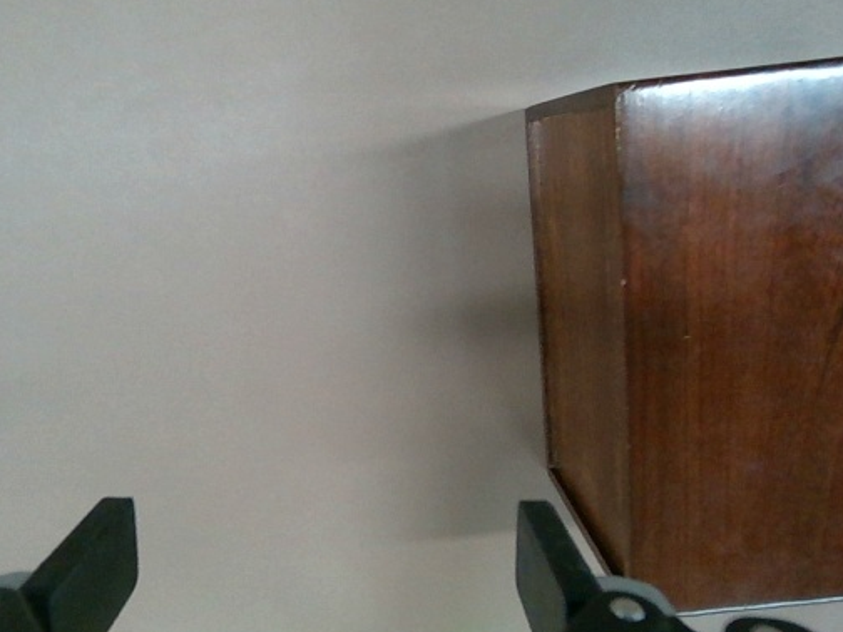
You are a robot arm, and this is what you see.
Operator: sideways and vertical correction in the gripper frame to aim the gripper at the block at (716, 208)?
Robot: 212 millimetres right and 91 millimetres up.
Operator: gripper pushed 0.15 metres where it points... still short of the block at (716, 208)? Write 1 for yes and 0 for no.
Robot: 1
